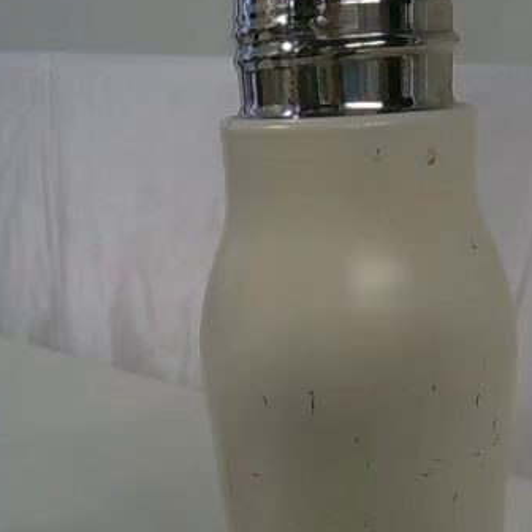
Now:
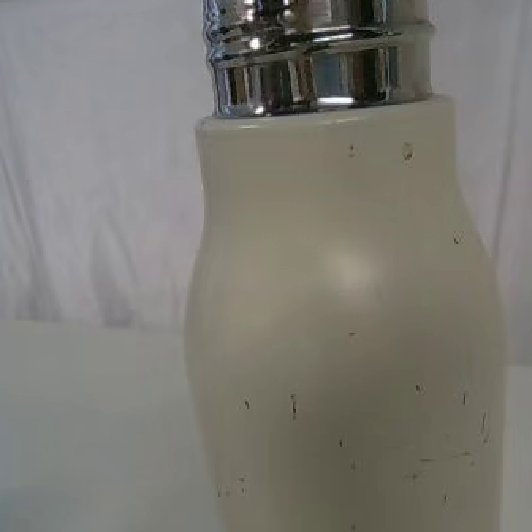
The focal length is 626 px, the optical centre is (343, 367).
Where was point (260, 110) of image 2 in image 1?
moved
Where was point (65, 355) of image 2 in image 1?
[78, 392]
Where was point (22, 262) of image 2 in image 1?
[45, 289]
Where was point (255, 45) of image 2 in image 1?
moved
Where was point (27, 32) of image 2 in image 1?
[95, 85]
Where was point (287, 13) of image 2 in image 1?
moved
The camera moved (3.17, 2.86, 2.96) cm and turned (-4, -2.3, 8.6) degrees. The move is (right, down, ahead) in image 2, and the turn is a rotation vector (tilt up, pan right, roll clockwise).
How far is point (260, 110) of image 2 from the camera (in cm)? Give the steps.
Match in image 1: it moved, so can't triangulate
Depth by eye ≈ 10.3 cm
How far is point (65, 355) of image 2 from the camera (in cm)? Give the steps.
Match in image 1: (78, 392)
Lens distortion: small
With the camera's turn undone = (78, 392) rotated by (4, 2.3, -8.6) degrees = (111, 385)
Shift in x = 111 − 65 = 46 px
Pixels from centre = 111 − 343 = -232 px
Depth = (focal length × move right − pixels from centre × move ahead) ÷ shift = (626 × 3.17 − (-232) × 2.96) ÷ 46 = (1984.42 − (-686.72)) ÷ 46 = 2671.14 ÷ 46 = 58.1 cm
